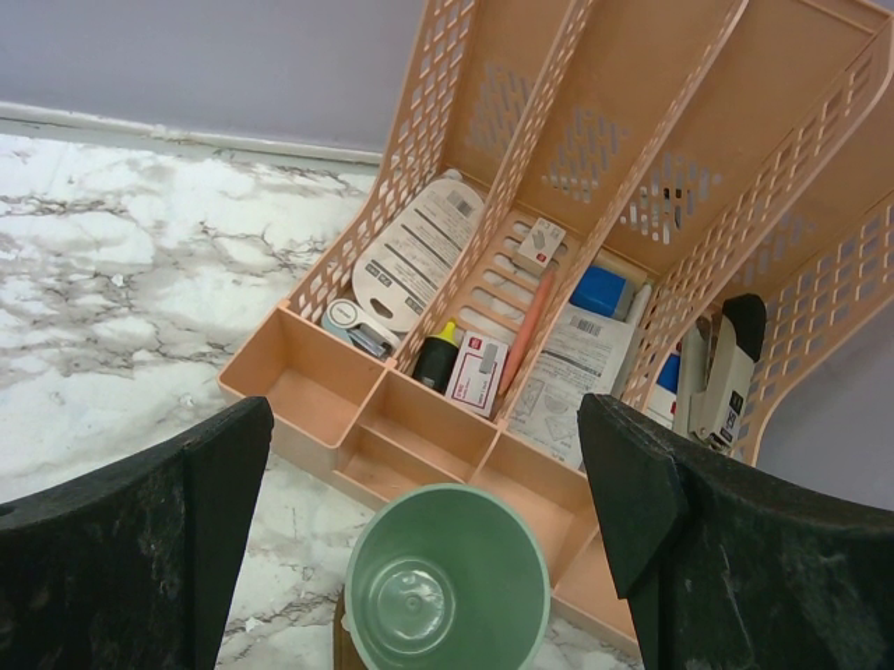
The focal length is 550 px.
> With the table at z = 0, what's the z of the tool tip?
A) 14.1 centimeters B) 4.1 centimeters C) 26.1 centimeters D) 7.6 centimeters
C)
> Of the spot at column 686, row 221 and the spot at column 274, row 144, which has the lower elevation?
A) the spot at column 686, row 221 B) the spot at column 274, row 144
B)
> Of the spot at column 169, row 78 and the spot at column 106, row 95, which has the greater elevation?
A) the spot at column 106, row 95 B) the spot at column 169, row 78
B)
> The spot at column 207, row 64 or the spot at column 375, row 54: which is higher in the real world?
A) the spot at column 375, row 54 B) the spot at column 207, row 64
A)
